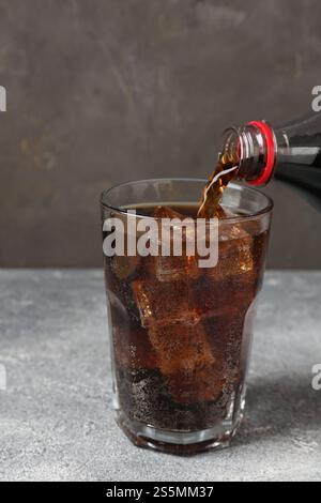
Q: what depth is the tall glass at pixel (182, 318) at
[A] 0.144 m [B] 0.291 m [C] 0.585 m
A: [C] 0.585 m
Q: How much is the distance from the bottle neck at pixel (251, 151) to the tall glass at pixel (182, 318)?
[A] 0.090 m [B] 0.021 m [C] 0.044 m
A: [A] 0.090 m
Q: Where along the depth axis is the glass rim at pixel (189, 180), counting from the camera?
[A] 0.636 m [B] 0.360 m
A: [A] 0.636 m
Q: I need to know: is point (78, 332) nearer the camera than the bottle neck at pixel (251, 151) is?
[A] Yes [B] No
A: [B] No
Q: Report the depth value at the glass base at pixel (178, 437).
[A] 0.429 m [B] 0.606 m
A: [B] 0.606 m
